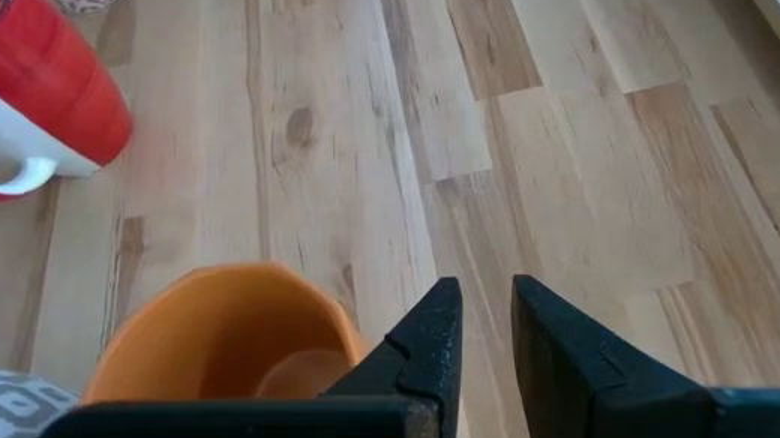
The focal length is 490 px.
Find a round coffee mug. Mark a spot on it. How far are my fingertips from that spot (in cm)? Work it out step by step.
Where the fingertips would meet: pixel (488, 296), depth ~ 10.9 cm
Round coffee mug: pixel (240, 335), depth ~ 20.1 cm
Forward = object depth - fingertip depth = 20.1 - 10.9 = 9.2 cm
Right of the fingertips ~ -9.4 cm
Down from the fingertips ~ 3.2 cm
Straight-line distance = sqrt(forward**2 + right**2 + down**2) = sqrt(9.2**2 + (-9.4)**2 + 3.2**2) = 13.5 cm
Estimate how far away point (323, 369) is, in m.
0.236
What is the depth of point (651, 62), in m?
0.301
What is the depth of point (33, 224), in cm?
29.3
